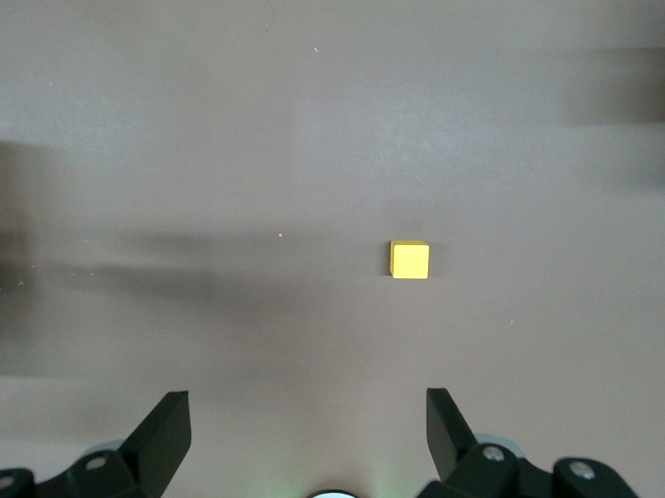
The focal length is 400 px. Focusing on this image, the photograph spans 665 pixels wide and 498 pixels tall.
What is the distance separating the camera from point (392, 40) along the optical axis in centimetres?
56.2

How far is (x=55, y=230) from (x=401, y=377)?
60.6 cm

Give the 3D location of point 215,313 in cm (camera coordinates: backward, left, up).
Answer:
(-65.3, 19.4, -10.3)

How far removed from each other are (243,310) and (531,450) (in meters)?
0.540

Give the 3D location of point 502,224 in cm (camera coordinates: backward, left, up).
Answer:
(-60.6, -25.3, 3.9)

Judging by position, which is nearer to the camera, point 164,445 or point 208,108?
point 164,445

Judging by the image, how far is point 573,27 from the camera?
0.548 metres

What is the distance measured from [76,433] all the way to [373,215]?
2.133ft

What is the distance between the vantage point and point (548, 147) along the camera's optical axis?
0.581 metres

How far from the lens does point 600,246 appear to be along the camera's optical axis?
60.5 cm

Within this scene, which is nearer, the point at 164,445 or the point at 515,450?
the point at 164,445

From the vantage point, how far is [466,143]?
1.919ft

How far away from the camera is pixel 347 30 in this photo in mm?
562

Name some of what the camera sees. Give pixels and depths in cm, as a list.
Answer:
- block (410, 260): 57.3 cm

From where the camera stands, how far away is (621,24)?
545mm

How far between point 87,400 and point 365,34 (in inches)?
29.56

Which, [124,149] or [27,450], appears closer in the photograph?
[124,149]

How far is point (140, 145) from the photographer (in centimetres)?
60.4
